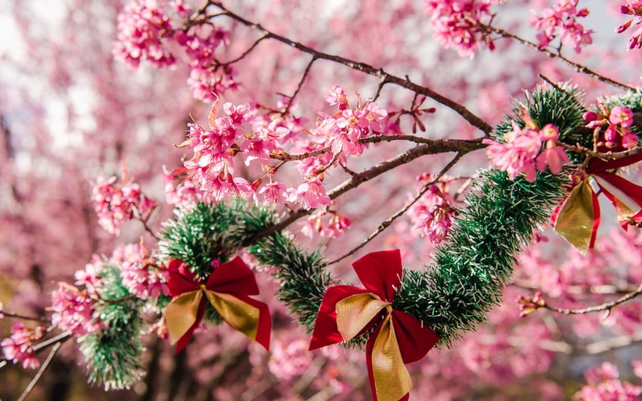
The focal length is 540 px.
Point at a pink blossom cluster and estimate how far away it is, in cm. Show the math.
Position in the image: (271, 145)
Endpoints: (185, 165), (385, 128)
Apparent size = √((385 - 185)² + (165 - 128)²) = 203 px
Actual size ≈ 16.4 cm
Distance from the camera = focal length × actual size / apparent size = 540 × 16.4 / 203 = 43.6 cm
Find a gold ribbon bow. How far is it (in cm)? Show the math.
Position in the image: (222, 305)
Endpoints: (165, 312), (258, 313)
Apparent size = √((258 - 165)² + (313 - 312)²) = 93 px
Actual size ≈ 9.0 cm
Distance from the camera = focal length × actual size / apparent size = 540 × 9.0 / 93 = 52.3 cm
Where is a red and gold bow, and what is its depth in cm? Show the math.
Position in the image: (378, 317)
Endpoints: (352, 264), (404, 398)
Apparent size = √((404 - 352)² + (398 - 264)²) = 144 px
Actual size ≈ 12.4 cm
Distance from the camera = focal length × actual size / apparent size = 540 × 12.4 / 144 = 46.5 cm
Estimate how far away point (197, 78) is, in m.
0.660
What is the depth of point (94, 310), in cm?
56.3
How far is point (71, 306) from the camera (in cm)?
54.1
